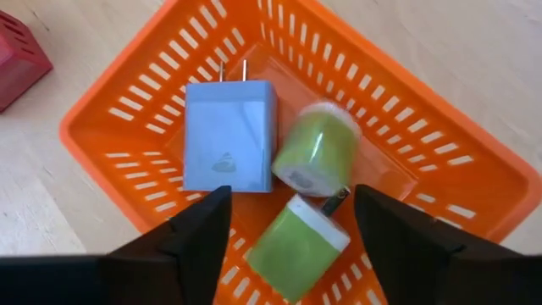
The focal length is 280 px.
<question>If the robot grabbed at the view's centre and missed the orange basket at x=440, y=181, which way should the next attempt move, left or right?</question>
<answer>Right</answer>
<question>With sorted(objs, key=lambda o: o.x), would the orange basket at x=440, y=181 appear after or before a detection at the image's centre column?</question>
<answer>After</answer>
